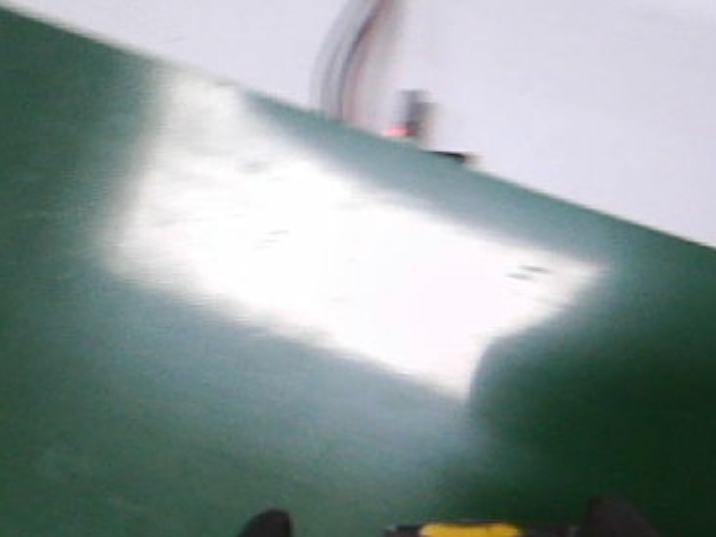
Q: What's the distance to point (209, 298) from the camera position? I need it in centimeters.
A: About 22.3 cm
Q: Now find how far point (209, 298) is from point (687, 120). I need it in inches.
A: About 5.7 in
